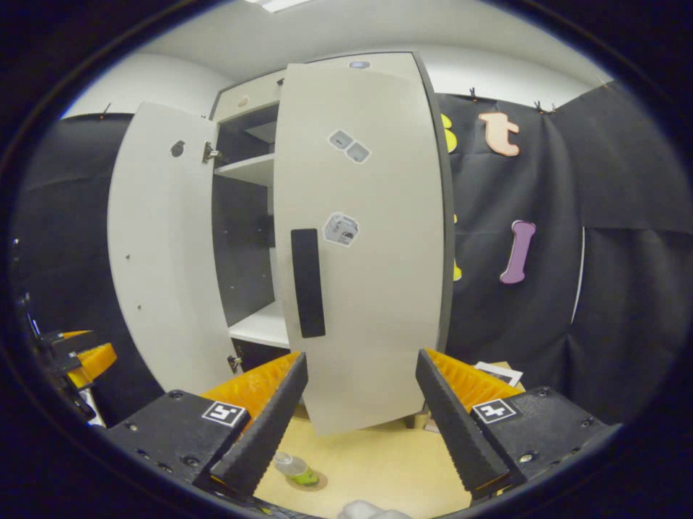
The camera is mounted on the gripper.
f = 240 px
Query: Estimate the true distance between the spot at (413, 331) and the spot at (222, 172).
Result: 53.0 centimetres
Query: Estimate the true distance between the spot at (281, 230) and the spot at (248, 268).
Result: 36.1 centimetres
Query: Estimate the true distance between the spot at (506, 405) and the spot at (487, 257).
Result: 91.0 centimetres
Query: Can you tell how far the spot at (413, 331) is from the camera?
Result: 33.8 centimetres
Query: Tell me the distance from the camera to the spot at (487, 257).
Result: 81.1 centimetres
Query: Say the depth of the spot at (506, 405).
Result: 5.8 centimetres
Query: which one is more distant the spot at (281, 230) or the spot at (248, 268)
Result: the spot at (248, 268)
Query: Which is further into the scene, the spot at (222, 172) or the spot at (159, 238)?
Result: the spot at (222, 172)
